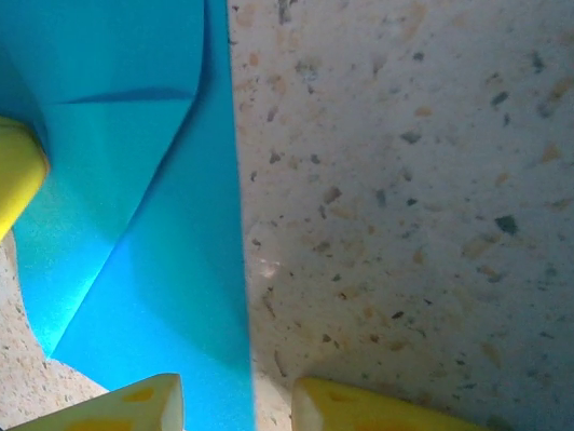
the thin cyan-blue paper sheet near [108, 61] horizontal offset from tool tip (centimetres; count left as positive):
3
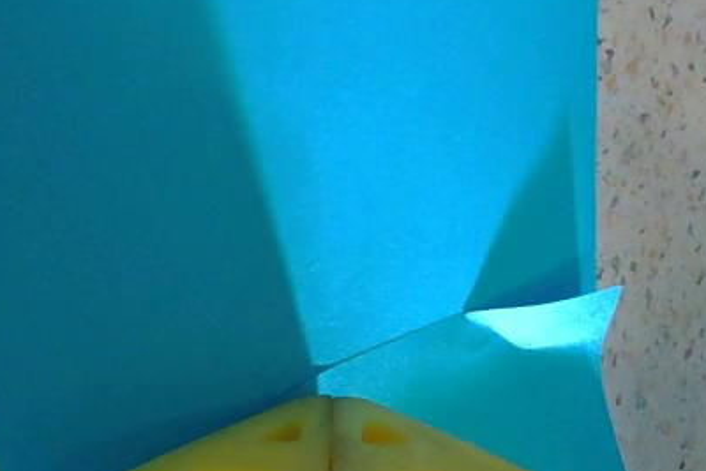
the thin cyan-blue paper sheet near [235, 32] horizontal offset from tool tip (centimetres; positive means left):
1
